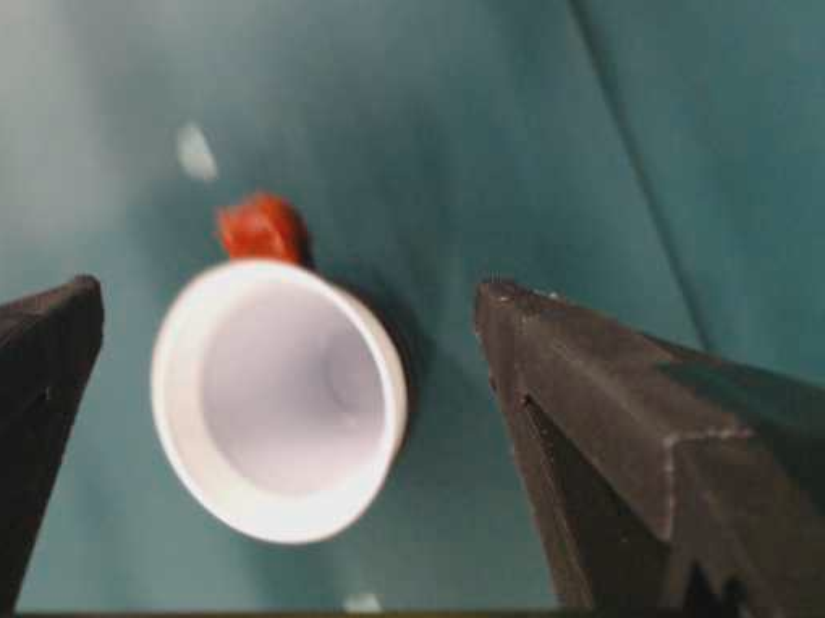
Question: Verify: width of the paper cup at pixel 279,400 > 12 cm?
A: Yes
B: No
Answer: B: No

